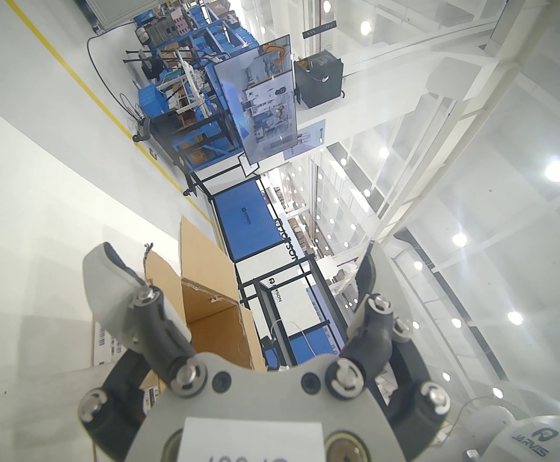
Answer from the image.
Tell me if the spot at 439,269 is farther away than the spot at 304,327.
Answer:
yes
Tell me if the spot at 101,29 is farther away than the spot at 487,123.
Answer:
no
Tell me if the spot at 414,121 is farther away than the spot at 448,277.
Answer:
no
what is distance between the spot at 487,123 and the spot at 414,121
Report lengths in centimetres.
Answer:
181
